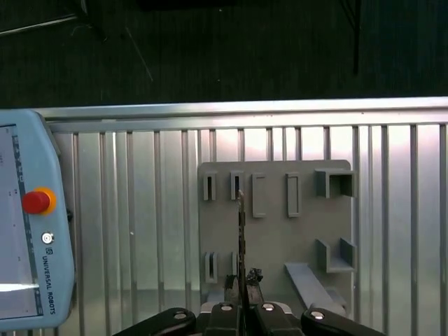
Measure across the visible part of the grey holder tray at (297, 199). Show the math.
Physical size ≈ 20.7 cm
Edges: (199, 237), (350, 237)
Apparent size = 350 − 199 = 151 px
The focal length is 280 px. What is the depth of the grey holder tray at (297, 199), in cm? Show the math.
Distance from the camera = focal length × physical size / apparent size = 280 × 20.7 / 151 = 38.4 cm
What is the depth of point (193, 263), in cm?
39.5
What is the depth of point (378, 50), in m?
1.174
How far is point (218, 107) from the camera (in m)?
0.389
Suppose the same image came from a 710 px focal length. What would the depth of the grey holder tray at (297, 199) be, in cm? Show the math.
Distance from the camera = focal length × physical size / apparent size = 710 × 20.7 / 151 = 97.3 cm
